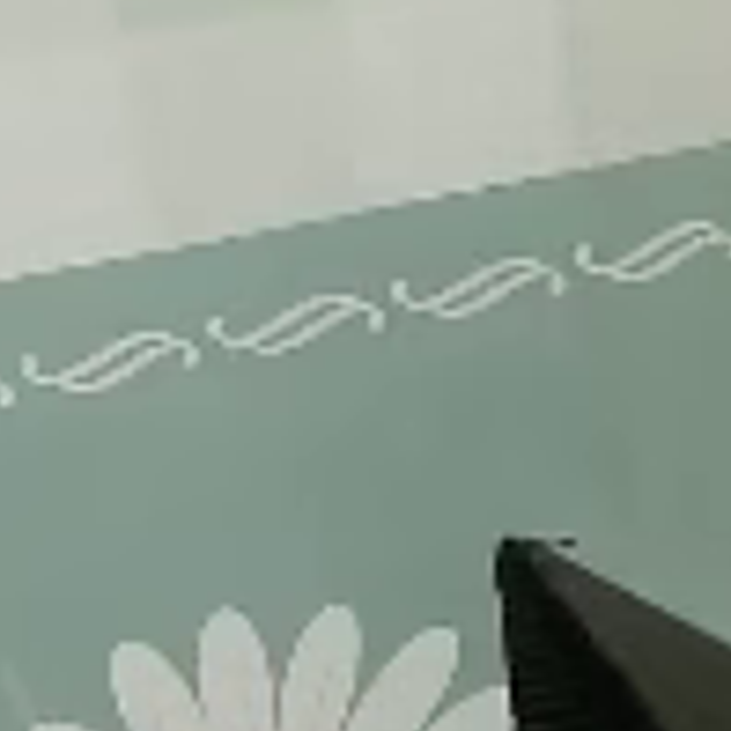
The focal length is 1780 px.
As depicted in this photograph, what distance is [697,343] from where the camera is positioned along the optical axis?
0.344 meters

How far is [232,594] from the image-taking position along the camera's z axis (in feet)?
1.102

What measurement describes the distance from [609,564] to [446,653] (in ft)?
0.117

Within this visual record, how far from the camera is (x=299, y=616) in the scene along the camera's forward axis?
0.340 metres

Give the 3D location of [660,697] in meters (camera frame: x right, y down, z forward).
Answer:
(0.015, 0.017, 0.094)

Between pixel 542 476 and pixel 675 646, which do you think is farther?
pixel 542 476

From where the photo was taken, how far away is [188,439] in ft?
1.068

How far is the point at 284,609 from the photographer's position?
0.339 metres

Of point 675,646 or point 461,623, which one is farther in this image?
point 461,623

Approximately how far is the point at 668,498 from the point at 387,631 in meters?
0.060

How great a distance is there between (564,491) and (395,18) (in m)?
0.097

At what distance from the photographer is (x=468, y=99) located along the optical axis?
320 millimetres

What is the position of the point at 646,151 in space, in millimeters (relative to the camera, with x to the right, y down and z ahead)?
(51, -39, 331)

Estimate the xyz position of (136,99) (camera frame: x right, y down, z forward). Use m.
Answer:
(-0.040, -0.046, 0.306)

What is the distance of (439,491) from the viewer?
0.340m

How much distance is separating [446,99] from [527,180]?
2.2cm

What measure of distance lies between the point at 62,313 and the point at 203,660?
0.074 meters

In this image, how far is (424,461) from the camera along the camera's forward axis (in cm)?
33.7

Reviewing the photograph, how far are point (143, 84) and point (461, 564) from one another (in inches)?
4.37

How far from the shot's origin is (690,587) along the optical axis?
357 mm

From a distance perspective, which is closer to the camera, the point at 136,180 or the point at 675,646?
the point at 675,646
